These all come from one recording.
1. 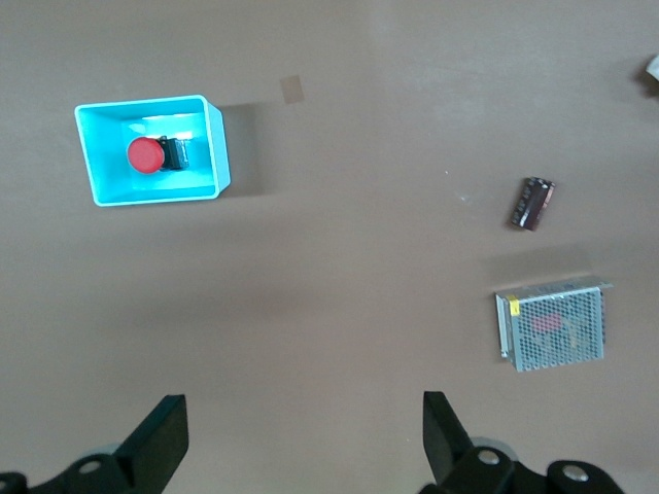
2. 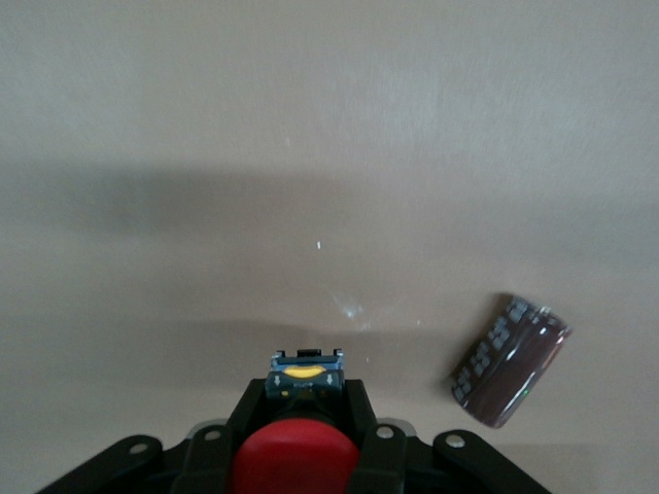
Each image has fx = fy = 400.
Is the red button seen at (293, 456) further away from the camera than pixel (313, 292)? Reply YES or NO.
NO.

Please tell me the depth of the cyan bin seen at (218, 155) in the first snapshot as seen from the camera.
45 cm.

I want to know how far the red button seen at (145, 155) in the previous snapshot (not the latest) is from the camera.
42 cm.

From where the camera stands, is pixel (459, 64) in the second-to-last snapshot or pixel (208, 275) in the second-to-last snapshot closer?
Pixel (459, 64) in the second-to-last snapshot.

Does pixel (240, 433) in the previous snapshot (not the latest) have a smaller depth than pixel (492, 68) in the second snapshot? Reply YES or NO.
NO.

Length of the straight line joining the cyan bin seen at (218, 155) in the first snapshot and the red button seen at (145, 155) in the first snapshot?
8 cm.

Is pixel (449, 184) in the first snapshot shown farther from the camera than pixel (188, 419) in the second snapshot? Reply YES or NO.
YES.

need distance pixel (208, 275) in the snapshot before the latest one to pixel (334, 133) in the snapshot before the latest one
25 cm.

